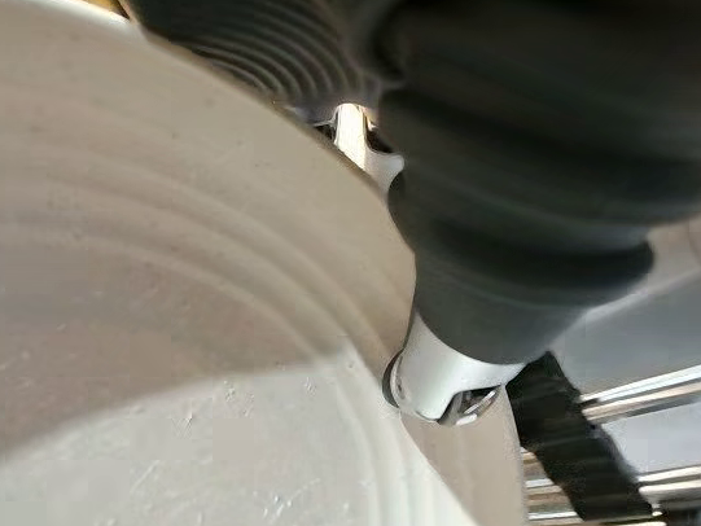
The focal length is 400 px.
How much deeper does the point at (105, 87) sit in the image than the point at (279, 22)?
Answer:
Approx. 2.2 cm.
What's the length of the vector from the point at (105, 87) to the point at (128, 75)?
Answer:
Approx. 0.7 cm.
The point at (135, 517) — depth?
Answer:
Approx. 9.7 cm.
